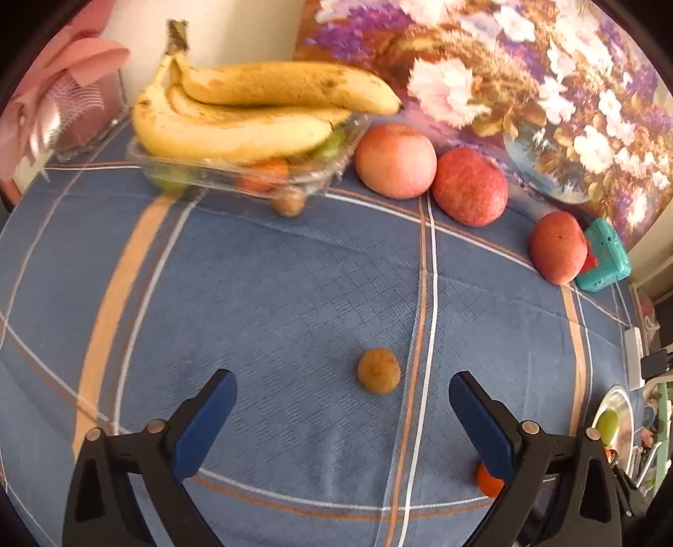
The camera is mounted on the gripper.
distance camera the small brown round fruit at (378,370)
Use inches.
5.4 inches
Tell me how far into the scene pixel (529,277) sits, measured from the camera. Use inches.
8.4 inches
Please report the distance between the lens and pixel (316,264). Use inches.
6.9 inches
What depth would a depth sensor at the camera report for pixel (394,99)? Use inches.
5.4 inches
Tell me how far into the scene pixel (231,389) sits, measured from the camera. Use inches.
3.7 inches
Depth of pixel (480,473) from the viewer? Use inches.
5.2 inches
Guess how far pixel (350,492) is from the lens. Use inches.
4.8 inches
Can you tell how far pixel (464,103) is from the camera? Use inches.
7.0 inches
